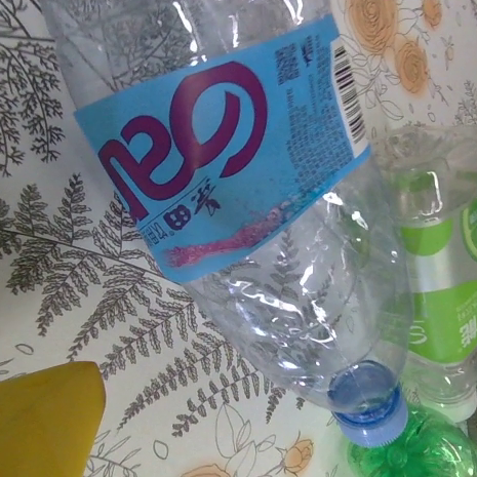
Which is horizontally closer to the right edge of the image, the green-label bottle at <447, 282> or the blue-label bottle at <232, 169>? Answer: the green-label bottle
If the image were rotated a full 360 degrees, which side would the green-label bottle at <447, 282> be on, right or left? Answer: right
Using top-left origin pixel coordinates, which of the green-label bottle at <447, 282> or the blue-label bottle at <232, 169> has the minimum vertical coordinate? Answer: the blue-label bottle
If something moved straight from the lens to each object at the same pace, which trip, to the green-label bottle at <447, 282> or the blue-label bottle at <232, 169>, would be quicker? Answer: the blue-label bottle
